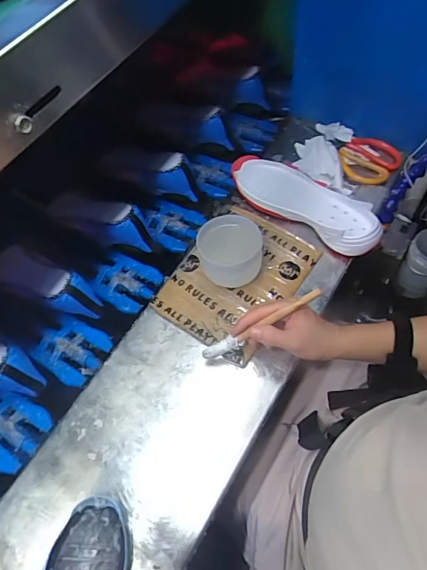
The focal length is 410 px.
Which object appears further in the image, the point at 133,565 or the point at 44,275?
the point at 44,275

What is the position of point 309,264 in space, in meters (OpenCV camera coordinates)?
(0.153, -0.033, 0.650)

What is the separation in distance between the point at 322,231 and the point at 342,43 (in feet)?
1.58

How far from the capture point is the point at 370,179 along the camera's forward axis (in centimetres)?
72.7

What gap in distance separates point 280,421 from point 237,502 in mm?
141

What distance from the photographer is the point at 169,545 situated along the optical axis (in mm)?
477

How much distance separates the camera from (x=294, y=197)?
2.296ft

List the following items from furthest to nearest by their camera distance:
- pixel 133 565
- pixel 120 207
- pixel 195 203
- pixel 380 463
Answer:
pixel 195 203 → pixel 120 207 → pixel 133 565 → pixel 380 463

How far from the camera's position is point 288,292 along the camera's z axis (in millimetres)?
636

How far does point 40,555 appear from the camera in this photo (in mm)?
483

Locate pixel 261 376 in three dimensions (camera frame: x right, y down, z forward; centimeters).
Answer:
(6.7, 12.7, 56.8)

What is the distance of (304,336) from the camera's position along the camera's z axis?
0.51 m

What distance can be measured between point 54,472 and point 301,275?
0.45 meters

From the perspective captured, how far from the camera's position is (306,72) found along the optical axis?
88.6cm

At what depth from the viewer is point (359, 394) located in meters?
0.63

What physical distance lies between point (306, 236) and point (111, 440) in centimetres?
42.8

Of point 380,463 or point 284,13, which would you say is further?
point 284,13

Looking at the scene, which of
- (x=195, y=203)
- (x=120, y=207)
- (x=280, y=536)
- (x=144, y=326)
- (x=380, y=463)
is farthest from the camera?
(x=195, y=203)

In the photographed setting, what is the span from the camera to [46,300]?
618mm

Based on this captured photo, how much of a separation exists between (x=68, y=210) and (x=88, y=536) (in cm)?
51.7

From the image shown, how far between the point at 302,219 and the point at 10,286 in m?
0.50

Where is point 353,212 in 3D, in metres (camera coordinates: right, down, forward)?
(0.230, -0.119, 0.671)
